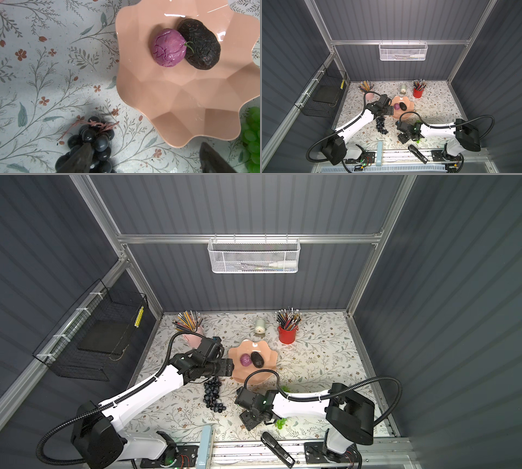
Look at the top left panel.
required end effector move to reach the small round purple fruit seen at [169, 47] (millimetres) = 39 to the right, then 38 up, then 130 forward
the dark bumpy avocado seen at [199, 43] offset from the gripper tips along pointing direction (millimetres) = 144
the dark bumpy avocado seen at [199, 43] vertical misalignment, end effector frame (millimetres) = 40 up
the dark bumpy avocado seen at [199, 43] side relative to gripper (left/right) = right
